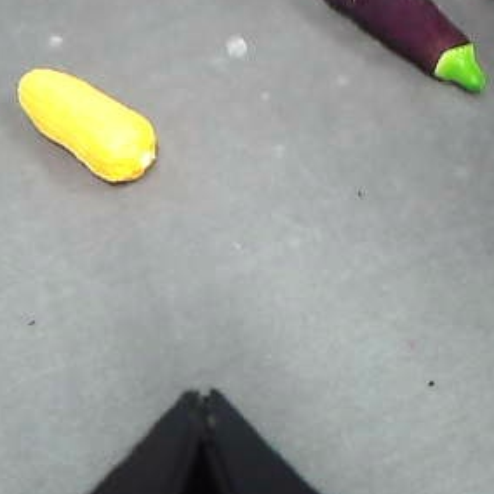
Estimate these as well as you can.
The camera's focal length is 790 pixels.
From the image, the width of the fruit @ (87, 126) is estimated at 5 centimetres.
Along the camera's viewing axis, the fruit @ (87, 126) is 51 centimetres out.
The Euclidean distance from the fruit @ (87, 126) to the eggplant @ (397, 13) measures 23 centimetres.
